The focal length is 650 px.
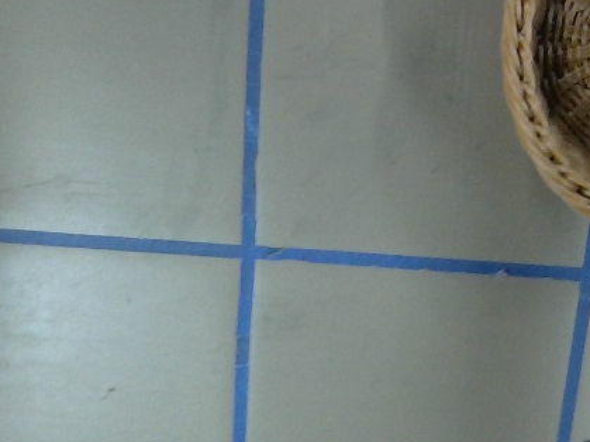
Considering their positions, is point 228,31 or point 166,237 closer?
point 228,31

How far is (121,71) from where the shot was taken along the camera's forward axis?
16.75 inches

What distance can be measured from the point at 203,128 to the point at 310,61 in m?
0.082

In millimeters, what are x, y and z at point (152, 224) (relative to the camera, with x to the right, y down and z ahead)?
(-96, 2, 446)

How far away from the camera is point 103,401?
0.474m

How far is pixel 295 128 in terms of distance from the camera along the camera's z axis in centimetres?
42.7

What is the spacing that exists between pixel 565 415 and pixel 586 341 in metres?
0.058

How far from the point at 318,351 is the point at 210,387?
82mm

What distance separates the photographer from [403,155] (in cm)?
42.8

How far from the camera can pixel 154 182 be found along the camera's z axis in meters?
0.439

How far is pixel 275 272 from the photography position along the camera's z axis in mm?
448

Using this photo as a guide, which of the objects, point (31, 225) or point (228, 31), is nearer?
point (228, 31)

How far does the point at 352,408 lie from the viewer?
0.467 metres

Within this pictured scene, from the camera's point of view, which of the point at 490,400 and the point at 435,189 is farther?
the point at 490,400

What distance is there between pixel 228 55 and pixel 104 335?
0.211 m

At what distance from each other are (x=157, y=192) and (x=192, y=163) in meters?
0.031

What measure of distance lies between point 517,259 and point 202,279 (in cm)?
21.7

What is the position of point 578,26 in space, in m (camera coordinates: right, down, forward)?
(0.179, -0.124, 0.402)

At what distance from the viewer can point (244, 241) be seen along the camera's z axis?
0.445 m

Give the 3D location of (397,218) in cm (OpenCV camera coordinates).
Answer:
(6.9, -0.1, 43.6)

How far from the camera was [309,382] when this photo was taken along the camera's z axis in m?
0.464
